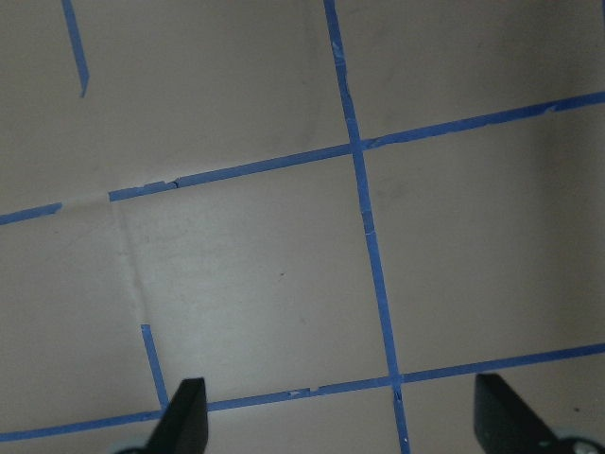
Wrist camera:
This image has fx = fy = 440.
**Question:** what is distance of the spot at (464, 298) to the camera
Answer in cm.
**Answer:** Its depth is about 43.5 cm.

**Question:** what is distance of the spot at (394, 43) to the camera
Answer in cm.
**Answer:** Its depth is about 40.1 cm.

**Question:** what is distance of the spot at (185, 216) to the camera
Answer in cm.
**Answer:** Its depth is about 44.0 cm.

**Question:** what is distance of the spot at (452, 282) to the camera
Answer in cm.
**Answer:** Its depth is about 43.3 cm.

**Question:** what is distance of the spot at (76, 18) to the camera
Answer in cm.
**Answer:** Its depth is about 41.6 cm.

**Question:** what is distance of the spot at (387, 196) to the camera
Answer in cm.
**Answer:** Its depth is about 42.3 cm.

